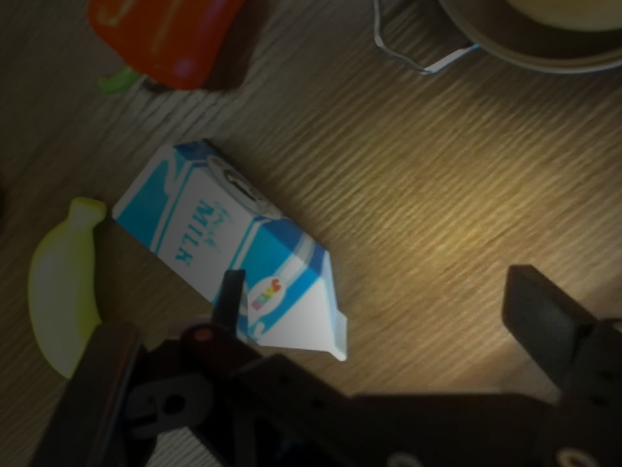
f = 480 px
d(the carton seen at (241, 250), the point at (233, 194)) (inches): 0.8
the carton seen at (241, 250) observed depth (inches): 7.1
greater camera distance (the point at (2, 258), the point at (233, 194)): point at (2, 258)
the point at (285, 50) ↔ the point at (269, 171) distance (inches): 2.1
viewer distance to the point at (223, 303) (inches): 5.2
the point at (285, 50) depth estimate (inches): 8.0
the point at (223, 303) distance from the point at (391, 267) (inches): 4.3
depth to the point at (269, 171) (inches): 8.5
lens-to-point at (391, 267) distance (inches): 8.7
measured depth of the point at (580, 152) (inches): 7.8
